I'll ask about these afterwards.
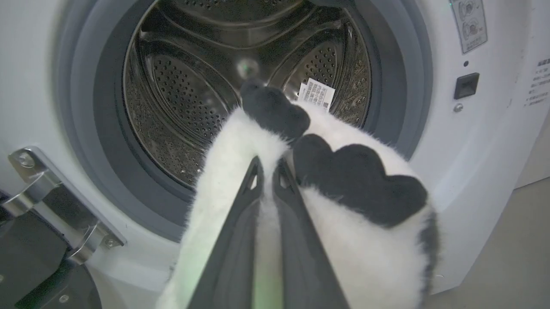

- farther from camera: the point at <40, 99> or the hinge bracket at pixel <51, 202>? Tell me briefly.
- the hinge bracket at pixel <51, 202>
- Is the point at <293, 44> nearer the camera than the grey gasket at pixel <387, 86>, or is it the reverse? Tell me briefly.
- That's the grey gasket at pixel <387, 86>.
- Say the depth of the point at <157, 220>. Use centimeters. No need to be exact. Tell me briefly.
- It's 24 centimeters away.
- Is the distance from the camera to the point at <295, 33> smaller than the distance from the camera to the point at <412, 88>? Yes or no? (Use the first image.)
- no
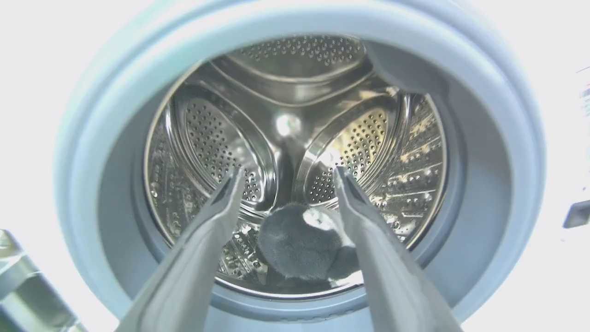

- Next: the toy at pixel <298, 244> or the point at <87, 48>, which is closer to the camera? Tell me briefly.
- The point at <87, 48> is closer.
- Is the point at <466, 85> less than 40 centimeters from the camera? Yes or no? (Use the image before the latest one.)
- yes
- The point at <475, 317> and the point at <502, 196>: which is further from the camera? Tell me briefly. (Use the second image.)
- That's the point at <475, 317>.
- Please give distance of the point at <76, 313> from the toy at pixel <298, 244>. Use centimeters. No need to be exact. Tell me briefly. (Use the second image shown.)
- roughly 23 centimeters
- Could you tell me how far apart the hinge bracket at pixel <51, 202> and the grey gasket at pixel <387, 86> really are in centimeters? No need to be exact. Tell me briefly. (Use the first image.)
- It comes to 36 centimeters.
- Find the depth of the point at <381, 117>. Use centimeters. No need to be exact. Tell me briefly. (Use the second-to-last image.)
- 24 centimeters.
